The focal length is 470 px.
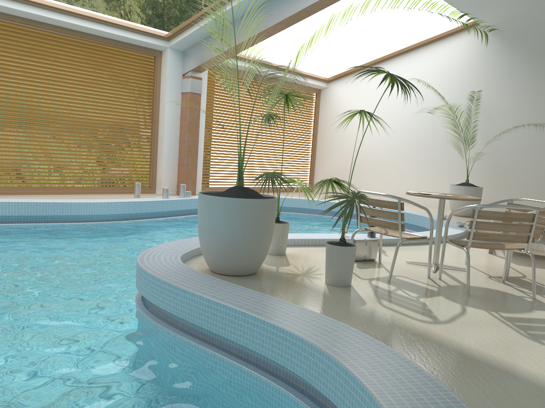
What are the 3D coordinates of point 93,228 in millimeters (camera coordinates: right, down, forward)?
(-2625, 364, 6937)

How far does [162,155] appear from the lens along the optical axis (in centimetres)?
993

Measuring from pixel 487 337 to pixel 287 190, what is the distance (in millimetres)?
10466

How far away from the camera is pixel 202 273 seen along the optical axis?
11.5 feet

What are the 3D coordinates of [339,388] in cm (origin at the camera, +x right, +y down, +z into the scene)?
(30, 83, 212)

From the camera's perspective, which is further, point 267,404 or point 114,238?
point 114,238

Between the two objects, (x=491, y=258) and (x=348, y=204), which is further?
(x=491, y=258)

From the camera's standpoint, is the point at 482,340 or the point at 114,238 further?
the point at 114,238

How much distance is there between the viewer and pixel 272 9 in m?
8.14

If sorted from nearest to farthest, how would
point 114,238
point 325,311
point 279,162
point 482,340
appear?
point 482,340
point 325,311
point 114,238
point 279,162

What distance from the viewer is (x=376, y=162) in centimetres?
1249

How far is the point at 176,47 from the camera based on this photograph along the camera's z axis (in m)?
9.73

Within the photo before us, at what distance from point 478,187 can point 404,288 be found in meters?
6.72

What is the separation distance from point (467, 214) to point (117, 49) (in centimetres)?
789

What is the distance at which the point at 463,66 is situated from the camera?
10834mm

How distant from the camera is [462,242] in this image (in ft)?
13.2

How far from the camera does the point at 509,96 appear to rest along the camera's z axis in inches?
401

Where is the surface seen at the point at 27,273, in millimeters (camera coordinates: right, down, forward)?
(-2275, 646, 4391)

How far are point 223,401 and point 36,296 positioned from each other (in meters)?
2.15

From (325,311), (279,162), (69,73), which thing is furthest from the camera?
(279,162)

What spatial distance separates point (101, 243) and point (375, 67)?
4230 mm

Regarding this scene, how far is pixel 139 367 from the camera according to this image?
2665 mm

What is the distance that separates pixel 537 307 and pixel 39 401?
3330 millimetres
